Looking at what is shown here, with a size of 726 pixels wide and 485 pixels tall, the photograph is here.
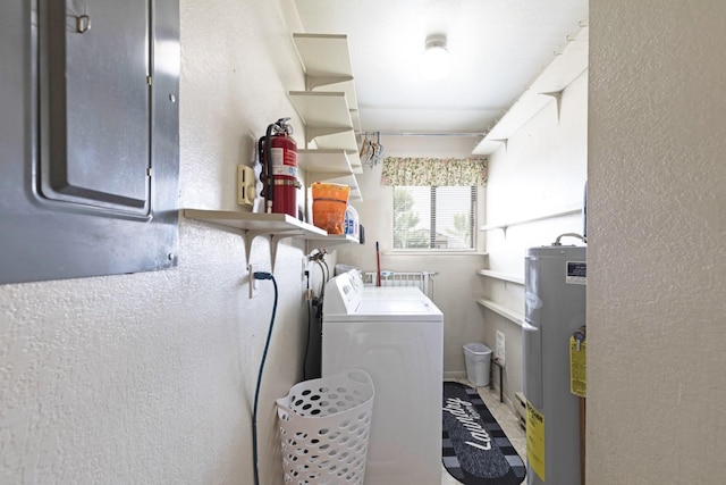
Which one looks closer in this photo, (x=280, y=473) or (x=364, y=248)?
(x=280, y=473)

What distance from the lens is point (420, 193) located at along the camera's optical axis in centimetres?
357

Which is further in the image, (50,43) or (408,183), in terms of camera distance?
(408,183)

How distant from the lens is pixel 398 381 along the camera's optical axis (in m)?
1.64

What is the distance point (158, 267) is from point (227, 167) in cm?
42

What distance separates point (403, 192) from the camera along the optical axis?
356 centimetres

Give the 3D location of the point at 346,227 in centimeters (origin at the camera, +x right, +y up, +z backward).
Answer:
(-11, 10, -208)

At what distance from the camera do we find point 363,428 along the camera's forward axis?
133 centimetres

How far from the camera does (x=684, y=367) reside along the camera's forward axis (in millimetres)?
461

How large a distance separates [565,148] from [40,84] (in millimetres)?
2419

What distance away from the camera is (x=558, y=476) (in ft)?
3.58

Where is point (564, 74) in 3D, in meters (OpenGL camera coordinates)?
(1.18, 0.98, -1.86)

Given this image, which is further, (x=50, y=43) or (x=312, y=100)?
(x=312, y=100)

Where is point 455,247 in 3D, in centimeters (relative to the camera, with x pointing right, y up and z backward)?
(104, -5, -356)

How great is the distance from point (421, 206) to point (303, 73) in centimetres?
207

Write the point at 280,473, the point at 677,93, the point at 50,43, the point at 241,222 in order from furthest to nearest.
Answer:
the point at 280,473 → the point at 241,222 → the point at 677,93 → the point at 50,43

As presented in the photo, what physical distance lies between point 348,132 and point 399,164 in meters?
1.47

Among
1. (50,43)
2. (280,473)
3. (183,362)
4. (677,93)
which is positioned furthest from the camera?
(280,473)

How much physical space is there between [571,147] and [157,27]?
220cm

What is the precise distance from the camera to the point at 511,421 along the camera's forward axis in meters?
2.50

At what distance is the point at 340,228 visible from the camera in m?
1.71

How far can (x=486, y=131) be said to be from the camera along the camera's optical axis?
3381 millimetres

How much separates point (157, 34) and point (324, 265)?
2176 millimetres
